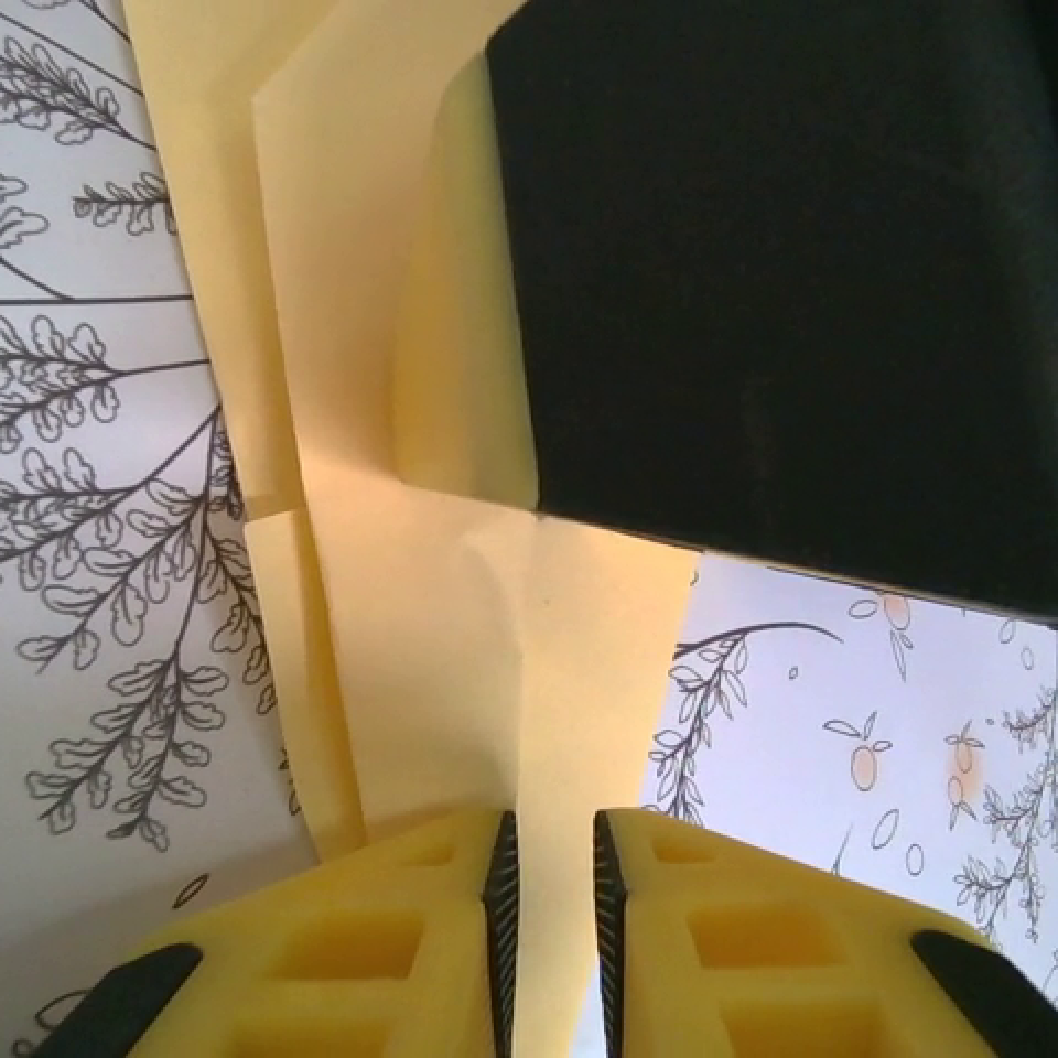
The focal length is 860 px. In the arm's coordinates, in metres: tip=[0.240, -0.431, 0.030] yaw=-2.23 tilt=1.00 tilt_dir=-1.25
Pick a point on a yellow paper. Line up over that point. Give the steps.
Yellow paper: pixel (426, 554)
Spot straight below the gripper: (482, 842)
Error right in the picture ~ -0.013 m
Error up in the picture ~ 0.032 m
Picture right, in the arm's axes = (cos(yaw), sin(yaw)) = (cos(-2.23), sin(-2.23)) = (-0.612, -0.790)
Picture up, in the arm's axes = (-sin(yaw), cos(yaw)) = (0.790, -0.612)
Move = error right * picture right + error up * picture up = -0.013 * (-0.612, -0.790) + 0.032 * (0.790, -0.612) = (0.033, -0.009) m
New position = tip + move = (0.240, -0.431) + (0.033, -0.009) = (0.273, -0.440) m
Length of the move = sqrt(0.033**2 + (-0.009)**2) = 0.034 m
Lined up before moving (within 0.02 m)? 0.034 >= 0.02, so no
